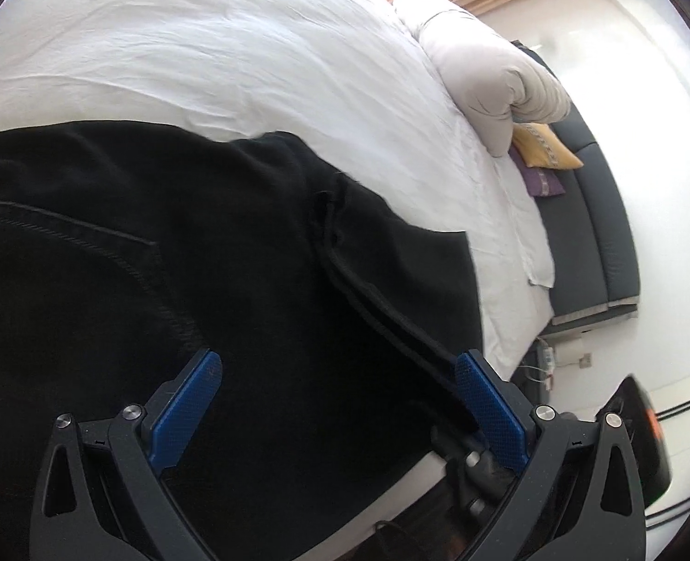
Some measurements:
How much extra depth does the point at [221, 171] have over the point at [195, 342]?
22 millimeters more distance.

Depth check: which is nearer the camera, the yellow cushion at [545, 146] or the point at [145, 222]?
The point at [145, 222] is in front.

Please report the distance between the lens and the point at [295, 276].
178 millimeters or so.

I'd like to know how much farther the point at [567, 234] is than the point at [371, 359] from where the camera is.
Roughly 1096 millimeters farther from the camera.

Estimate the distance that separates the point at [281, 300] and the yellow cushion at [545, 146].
approx 1721 millimeters

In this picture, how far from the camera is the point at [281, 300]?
Depth: 167 millimeters.

